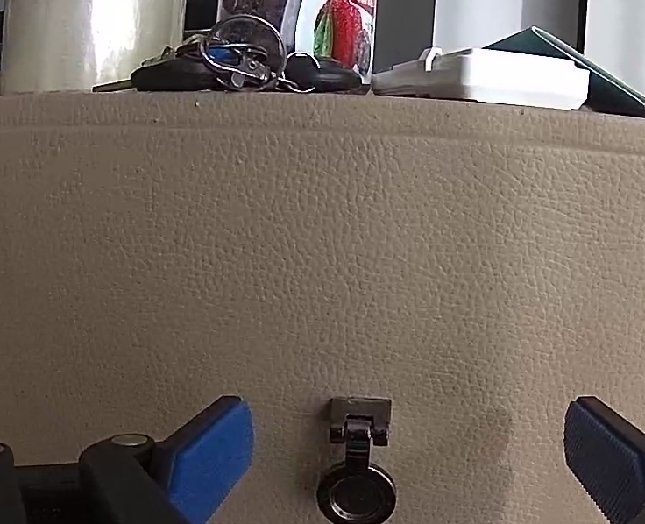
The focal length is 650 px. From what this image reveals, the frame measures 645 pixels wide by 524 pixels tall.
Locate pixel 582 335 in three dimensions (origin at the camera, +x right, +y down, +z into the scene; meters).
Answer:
(0.074, 0.021, 0.176)

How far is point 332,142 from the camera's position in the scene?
170 millimetres

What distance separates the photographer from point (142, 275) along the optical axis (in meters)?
0.184

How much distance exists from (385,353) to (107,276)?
0.274 ft

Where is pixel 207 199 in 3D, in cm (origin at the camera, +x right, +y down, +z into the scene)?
(-3.2, -1.7, 17.7)

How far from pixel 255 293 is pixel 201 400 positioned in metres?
0.038

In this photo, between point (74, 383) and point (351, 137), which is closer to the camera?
point (351, 137)

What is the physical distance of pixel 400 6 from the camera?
162.0 centimetres

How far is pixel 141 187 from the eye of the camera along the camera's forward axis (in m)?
0.178

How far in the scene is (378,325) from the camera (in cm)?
18.0

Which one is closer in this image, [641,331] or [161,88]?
[641,331]

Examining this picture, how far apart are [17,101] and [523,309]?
0.545 ft

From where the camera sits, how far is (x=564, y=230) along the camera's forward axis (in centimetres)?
16.9

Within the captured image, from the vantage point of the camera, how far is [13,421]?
0.202 metres

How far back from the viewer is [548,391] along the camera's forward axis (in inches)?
7.10

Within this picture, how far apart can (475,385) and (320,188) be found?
0.071 metres

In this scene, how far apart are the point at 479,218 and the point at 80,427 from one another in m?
0.141

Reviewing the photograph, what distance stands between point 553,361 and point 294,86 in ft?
0.370

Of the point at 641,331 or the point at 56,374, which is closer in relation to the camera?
the point at 641,331

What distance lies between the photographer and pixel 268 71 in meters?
0.194

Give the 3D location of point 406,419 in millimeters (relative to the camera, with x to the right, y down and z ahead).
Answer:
(24, 46, 185)
